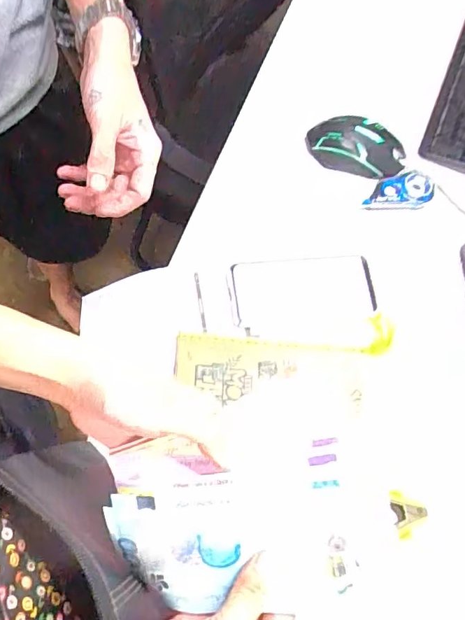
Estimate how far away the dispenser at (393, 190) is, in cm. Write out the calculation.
Edges: (364, 200), (432, 199)
Actual size ≈ 8.0 cm
Size in pixels = √((432 − 364)² + (200 − 199)²) = 68 px
Focal length ≈ 490 px
Depth = focal length × actual size ÷ size in pixels = 490 × 8.0 ÷ 68 = 57.6 cm
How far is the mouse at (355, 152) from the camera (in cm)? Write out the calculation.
Edges: (306, 134), (406, 157)
Actual size ≈ 12.2 cm
Size in pixels = √((406 − 306)² + (157 − 134)²) = 103 px
Depth = focal length × actual size ÷ size in pixels = 490 × 12.2 ÷ 103 = 58.0 cm
